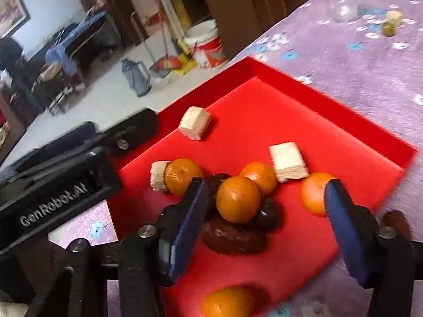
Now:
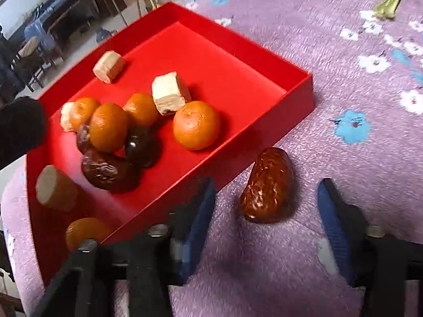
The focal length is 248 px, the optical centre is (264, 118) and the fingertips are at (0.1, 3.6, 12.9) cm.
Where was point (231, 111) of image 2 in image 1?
[344, 178]
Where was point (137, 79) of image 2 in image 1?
[228, 138]
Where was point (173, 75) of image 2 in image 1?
[292, 146]
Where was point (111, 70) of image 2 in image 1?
[201, 129]
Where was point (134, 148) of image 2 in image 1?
[266, 217]
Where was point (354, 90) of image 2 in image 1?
out of view
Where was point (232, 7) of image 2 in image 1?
[305, 63]
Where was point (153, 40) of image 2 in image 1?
[234, 96]
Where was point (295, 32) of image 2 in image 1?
[379, 98]
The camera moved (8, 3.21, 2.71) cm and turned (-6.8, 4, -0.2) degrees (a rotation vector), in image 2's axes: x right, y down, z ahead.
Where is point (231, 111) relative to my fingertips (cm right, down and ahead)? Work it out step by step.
Same point in image 1: (344, 178)
Lens distortion: small
With the camera's turn undone = (344, 178) rotated by (6.8, -4, 0.2) degrees = (324, 147)
Parallax in x = 324 - 231 = 93 px
Pixels from centre = 324 - 264 = 60 px
Depth = (focal length * move right - pixels from centre * move ahead) / parallax = (248 * 8 - 60 * 2.71) / 93 = (1984 - 162.6) / 93 = 1821.4 / 93 = 19.6 cm
Right of the camera = (x - centre x) * depth / focal length = (231 - 264) * 19.6 / 248 = -2.6 cm
Down from the camera = (y - centre y) * depth / focal length = (111 - 118) * 19.6 / 248 = -0.6 cm
Offset = (right, down, depth) - fingertips = (-2.6, -0.6, 19.6) - (0.1, 3.6, 12.9) = (-2.7, -4.2, 6.7) cm
Is that point where the fingertips would close? no
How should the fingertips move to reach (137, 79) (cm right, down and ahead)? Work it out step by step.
Same point in image 1: (228, 138)
Lens distortion: too large to triangulate
Depth: about 23.7 cm
Right of the camera: about -13.5 cm
Down from the camera: about -4.2 cm
Offset = (right, down, depth) - fingertips = (-13.5, -4.2, 23.7) - (0.1, 3.6, 12.9) = (-13.6, -7.8, 10.8) cm
Is that point where the fingertips would close? no
